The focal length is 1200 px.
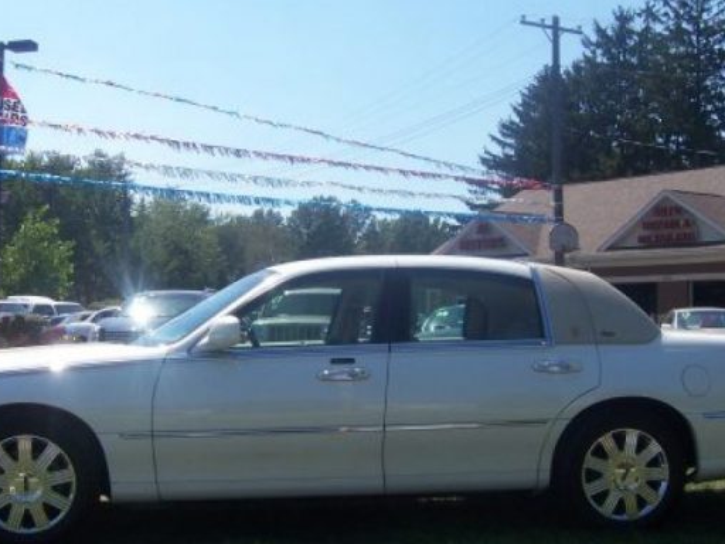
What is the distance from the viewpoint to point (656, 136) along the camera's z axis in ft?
218

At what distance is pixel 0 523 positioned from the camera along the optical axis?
5.98 m

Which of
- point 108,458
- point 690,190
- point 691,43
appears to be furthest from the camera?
point 691,43

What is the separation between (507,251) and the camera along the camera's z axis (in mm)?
37923

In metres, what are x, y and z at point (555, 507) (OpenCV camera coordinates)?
(1.09, 1.33, 6.79)

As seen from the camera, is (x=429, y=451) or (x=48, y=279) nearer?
(x=429, y=451)

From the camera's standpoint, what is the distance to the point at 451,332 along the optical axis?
21.5 feet

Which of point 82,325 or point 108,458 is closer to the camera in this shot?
point 108,458

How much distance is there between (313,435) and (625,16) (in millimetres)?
68769

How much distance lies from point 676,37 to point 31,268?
125 ft

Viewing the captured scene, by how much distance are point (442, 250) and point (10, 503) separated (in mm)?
33864

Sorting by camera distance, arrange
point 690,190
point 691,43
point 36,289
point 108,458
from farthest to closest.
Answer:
point 691,43, point 36,289, point 690,190, point 108,458

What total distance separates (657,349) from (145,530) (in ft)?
9.84

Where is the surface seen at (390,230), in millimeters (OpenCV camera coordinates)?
(1498, -2270, 65024)

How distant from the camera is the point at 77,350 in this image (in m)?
6.49

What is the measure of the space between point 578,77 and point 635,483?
63988 mm

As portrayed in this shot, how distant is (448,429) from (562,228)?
17.8 m

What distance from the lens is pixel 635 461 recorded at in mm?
6499

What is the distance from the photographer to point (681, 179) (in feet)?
128

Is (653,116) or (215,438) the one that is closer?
(215,438)

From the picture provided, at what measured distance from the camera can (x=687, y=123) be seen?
6627 cm

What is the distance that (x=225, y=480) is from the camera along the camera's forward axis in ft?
20.1

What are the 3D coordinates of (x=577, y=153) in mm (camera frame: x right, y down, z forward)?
(11828, -6521, 66113)
